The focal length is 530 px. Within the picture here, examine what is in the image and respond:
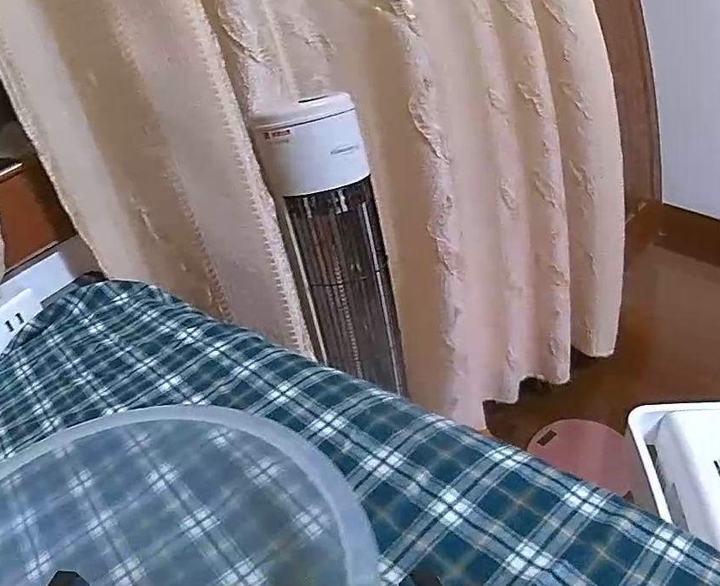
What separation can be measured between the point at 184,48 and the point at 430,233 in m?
0.484

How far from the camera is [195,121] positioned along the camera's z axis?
18.72 inches

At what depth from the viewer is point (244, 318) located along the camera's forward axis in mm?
585

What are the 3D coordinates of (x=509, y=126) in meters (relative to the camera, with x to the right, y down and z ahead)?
(0.295, -0.332, 0.968)

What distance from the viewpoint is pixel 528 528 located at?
6.62 inches

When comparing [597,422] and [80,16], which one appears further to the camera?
[597,422]

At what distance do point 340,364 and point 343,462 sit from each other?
0.480 m

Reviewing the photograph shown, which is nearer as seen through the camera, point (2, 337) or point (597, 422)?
point (2, 337)

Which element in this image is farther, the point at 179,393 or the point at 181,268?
the point at 181,268

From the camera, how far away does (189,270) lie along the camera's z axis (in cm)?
58.0

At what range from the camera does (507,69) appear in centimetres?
94.5

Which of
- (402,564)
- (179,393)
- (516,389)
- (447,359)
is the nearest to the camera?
(402,564)

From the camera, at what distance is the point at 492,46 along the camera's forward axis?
894mm

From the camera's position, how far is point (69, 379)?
1.114 ft

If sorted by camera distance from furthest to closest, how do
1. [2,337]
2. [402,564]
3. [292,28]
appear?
[292,28], [2,337], [402,564]

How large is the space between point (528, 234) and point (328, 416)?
0.960m

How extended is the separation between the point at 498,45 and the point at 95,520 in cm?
99.1

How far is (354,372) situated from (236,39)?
1.488ft

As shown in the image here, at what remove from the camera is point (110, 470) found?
0.745ft

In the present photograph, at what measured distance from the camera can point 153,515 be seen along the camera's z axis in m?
0.208

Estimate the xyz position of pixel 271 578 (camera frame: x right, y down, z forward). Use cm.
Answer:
(-3.0, 10.2, 16.9)

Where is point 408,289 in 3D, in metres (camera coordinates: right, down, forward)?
(0.081, -0.007, 0.893)

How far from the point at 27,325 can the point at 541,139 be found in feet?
3.153
